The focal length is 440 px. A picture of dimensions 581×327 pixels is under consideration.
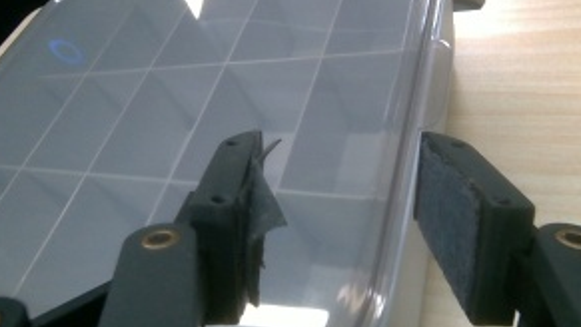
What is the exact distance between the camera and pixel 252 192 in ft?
0.296

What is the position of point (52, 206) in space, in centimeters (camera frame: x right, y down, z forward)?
(-12.2, 2.2, 22.8)

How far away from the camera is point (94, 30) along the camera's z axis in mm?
306

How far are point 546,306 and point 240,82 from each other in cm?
18.7

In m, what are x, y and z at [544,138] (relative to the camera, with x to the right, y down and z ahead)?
(0.130, -0.013, 0.219)

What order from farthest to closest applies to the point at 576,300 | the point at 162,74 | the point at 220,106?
1. the point at 162,74
2. the point at 220,106
3. the point at 576,300

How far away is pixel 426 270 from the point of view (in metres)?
0.202

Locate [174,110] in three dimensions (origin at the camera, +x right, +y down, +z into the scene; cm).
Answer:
(-6.3, -2.9, 23.7)

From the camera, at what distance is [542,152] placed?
21.5cm

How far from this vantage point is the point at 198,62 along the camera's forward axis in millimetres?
249

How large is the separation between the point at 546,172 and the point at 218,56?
7.17 inches

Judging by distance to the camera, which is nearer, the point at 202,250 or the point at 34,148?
the point at 202,250

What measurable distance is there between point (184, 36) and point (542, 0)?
226 millimetres

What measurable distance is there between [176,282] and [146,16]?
269mm

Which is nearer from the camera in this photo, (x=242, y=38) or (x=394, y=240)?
(x=394, y=240)

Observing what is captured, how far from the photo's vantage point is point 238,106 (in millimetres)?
220

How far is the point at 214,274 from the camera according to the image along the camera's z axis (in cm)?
7.9

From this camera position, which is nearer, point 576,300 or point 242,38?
point 576,300

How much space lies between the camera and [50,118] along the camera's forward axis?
26.8 centimetres

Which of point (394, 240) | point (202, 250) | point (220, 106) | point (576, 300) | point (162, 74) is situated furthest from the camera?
point (162, 74)

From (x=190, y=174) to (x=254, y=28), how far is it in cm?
9.3

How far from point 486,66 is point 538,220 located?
100 millimetres

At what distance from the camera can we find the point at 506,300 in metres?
0.075
